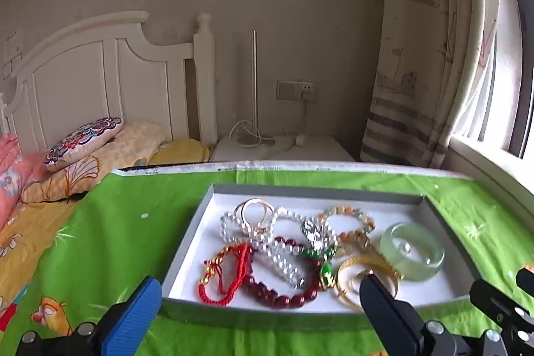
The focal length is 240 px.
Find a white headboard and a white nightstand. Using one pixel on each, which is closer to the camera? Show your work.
White headboard: at (98, 67), depth ≈ 76.3 cm
White nightstand: at (316, 148), depth ≈ 89.1 cm
Comparison: 76.3 < 89.1
Closer to the camera: white headboard
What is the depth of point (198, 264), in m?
0.215
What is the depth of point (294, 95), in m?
0.937
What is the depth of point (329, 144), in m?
0.941
